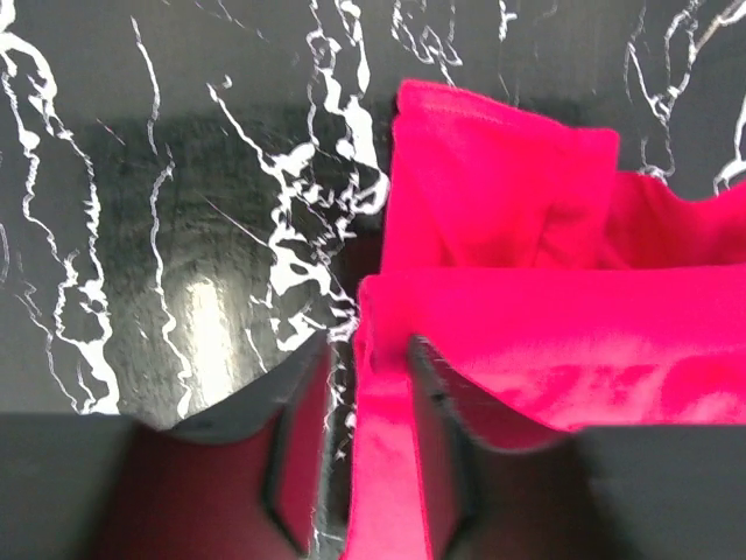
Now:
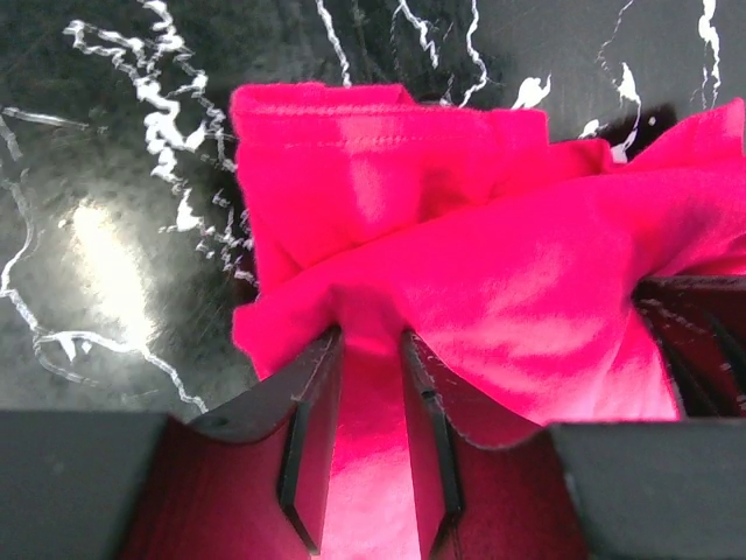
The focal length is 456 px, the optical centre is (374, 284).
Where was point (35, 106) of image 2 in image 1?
[333, 532]
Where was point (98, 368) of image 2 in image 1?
out of view
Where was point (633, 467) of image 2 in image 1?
on the gripper
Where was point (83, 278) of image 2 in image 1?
out of view
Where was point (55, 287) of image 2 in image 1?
out of view
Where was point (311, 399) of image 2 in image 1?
on the gripper
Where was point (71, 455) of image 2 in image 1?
on the gripper
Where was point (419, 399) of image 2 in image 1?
on the gripper
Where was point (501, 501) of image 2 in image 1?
on the gripper
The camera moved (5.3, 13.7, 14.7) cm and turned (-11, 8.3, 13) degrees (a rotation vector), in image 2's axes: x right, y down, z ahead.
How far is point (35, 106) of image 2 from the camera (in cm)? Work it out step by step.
Same point in image 1: (333, 532)
Lens distortion: small
Corrected for the turn = (333, 532) rotated by (11, -8.3, -13) degrees = (316, 441)
Parallax in y = 441 − 106 = 335 px
Pixels from centre = 441 − 284 = 157 px
Depth = (focal length × move down − pixels from centre × move ahead) / parallax = (456 × 13.7 − 157 × 14.7) / 335 = (6247.2 − 2307.9) / 335 = 3939.3 / 335 = 11.8 cm
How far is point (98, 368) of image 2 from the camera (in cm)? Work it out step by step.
Same point in image 1: out of view, so can't triangulate
Depth ≈ 14.0 cm
